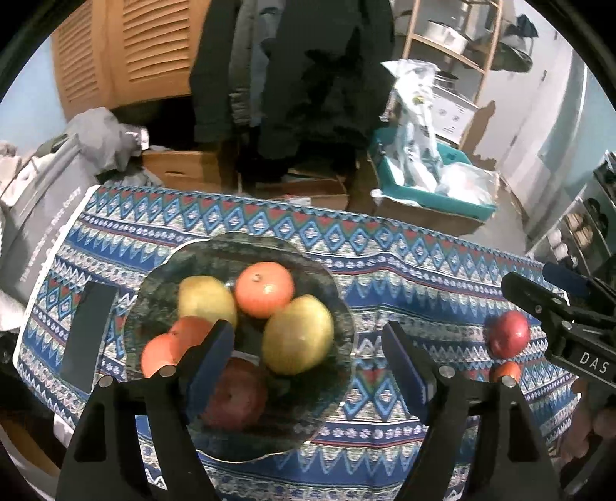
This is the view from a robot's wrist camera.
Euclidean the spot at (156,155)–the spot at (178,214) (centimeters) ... 56.5
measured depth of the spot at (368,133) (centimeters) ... 52.5
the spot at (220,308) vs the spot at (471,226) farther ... spot at (471,226)
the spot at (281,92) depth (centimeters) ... 38.4
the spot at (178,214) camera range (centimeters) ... 31.8
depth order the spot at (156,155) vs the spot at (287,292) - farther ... spot at (156,155)
